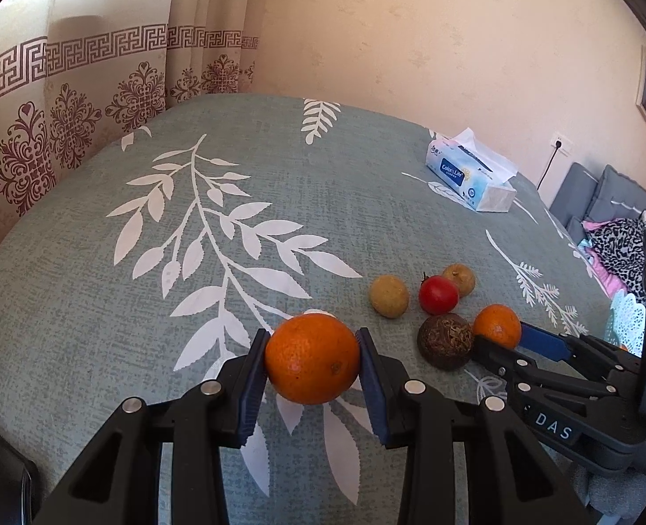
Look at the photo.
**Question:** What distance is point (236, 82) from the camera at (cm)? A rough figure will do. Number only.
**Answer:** 58

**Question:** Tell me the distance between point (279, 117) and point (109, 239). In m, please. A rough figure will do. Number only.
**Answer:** 0.32

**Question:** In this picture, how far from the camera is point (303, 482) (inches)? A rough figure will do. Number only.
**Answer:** 4

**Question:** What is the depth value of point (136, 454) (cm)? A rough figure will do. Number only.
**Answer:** 4

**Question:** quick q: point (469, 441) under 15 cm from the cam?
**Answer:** yes

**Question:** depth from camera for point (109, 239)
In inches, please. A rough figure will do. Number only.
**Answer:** 6

